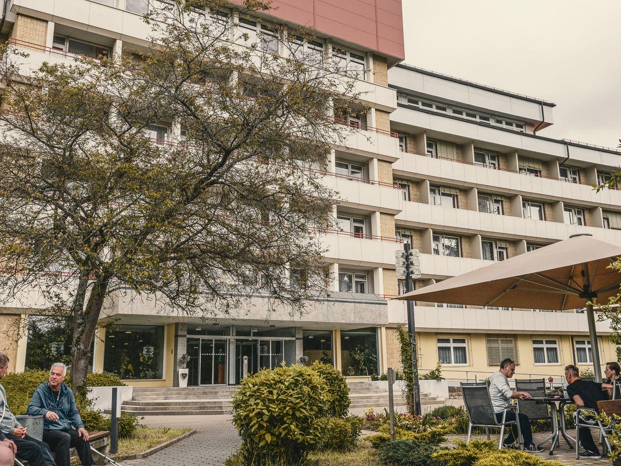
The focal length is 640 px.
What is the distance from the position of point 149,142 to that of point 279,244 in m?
3.53

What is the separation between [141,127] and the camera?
13355mm

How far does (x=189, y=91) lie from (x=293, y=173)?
2846mm

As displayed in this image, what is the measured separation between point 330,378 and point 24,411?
6.07 meters

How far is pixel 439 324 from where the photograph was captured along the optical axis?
31.8 meters

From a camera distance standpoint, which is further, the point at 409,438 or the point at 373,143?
the point at 373,143

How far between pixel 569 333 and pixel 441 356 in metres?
8.93

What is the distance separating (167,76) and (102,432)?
7170mm

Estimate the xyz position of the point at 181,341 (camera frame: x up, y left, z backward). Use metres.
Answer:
(-4.40, 5.26, -26.60)

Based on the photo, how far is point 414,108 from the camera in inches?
1406

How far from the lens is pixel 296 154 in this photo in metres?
13.9

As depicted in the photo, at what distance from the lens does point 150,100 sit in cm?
1325

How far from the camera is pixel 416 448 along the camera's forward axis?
843cm

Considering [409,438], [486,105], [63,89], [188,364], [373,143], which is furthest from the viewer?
[486,105]

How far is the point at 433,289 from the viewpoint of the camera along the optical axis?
39.1 ft

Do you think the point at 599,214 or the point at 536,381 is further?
the point at 599,214

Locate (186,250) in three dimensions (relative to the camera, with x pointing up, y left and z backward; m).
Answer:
(-0.34, 2.48, -12.98)

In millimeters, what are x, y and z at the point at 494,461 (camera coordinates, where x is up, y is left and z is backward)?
(-2408, -1956, -6793)

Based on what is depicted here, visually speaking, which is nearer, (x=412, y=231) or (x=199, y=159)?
(x=199, y=159)

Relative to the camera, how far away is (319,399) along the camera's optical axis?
27.5 ft

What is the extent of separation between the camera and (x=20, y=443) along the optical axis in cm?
699

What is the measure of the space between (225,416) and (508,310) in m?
18.5

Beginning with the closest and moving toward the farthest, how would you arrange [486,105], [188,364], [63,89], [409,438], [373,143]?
[409,438] → [63,89] → [188,364] → [373,143] → [486,105]
